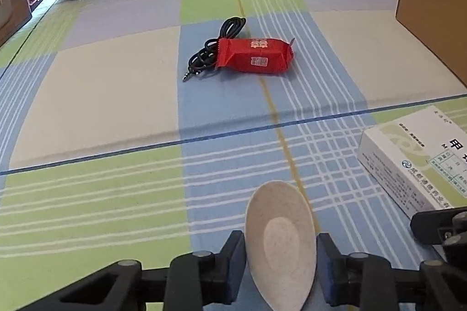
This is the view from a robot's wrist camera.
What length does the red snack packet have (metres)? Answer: Measured end to end, the red snack packet is approximately 0.063 metres.
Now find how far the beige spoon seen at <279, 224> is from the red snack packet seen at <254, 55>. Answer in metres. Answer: The direct distance between the red snack packet seen at <254, 55> and the beige spoon seen at <279, 224> works out to 0.156 metres.
